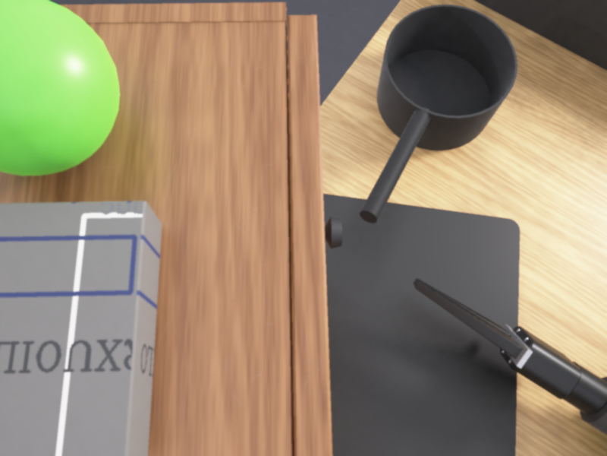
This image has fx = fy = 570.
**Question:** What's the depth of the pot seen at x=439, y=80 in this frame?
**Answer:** 82.8 centimeters.

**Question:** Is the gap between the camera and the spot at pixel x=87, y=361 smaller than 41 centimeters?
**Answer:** Yep.

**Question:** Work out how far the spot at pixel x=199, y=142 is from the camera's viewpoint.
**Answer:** 25.0 centimeters.

